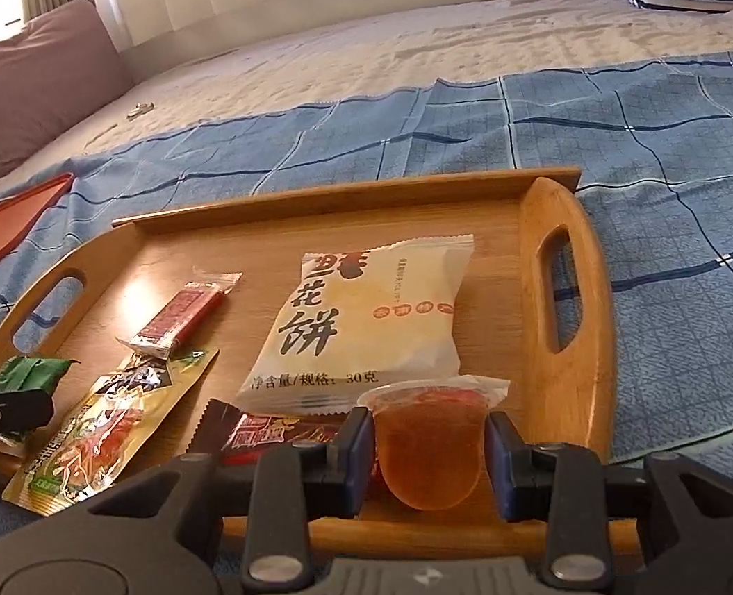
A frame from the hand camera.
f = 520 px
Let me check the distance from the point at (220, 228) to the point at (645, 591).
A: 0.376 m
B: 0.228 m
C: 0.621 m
A
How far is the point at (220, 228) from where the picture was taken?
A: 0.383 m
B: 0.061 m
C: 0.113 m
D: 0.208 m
A
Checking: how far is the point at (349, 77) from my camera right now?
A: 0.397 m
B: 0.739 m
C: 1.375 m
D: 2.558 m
B
